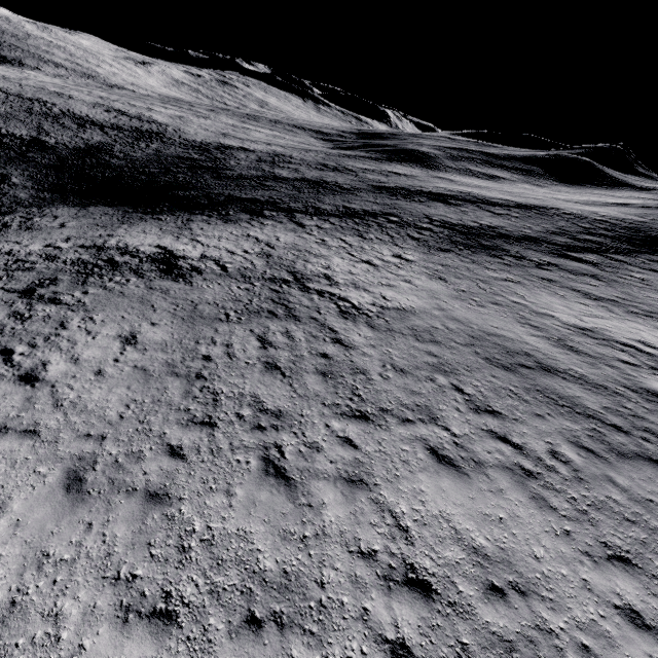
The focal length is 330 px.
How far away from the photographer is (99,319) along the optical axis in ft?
44.6

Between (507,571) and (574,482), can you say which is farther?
(574,482)

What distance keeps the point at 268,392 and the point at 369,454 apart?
3.59 m

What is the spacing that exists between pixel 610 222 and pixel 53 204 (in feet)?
205

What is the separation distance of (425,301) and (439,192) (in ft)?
119

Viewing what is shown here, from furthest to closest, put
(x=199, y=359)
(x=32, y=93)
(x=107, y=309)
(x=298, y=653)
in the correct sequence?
1. (x=32, y=93)
2. (x=107, y=309)
3. (x=199, y=359)
4. (x=298, y=653)

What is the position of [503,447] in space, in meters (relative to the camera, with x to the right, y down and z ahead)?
(4.63, 3.16, 8.74)

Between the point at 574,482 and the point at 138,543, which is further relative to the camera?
the point at 574,482

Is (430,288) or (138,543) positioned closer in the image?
(138,543)

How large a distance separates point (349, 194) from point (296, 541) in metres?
43.4

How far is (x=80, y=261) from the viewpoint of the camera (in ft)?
67.6

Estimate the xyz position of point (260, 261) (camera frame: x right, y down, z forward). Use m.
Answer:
(-4.44, -4.37, 21.36)

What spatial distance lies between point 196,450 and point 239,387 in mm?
2553

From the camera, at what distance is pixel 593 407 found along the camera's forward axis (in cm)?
1061

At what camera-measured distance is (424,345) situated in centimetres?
1321

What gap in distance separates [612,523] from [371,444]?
17.4ft

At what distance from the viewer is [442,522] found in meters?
6.75

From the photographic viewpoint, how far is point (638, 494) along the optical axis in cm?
780

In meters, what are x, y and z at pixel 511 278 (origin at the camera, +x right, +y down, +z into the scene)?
(12.15, -3.39, 21.91)

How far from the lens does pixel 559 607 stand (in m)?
5.60

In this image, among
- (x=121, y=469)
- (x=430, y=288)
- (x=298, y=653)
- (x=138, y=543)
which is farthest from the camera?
(x=430, y=288)

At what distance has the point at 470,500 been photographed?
727cm

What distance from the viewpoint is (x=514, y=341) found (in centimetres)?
1418
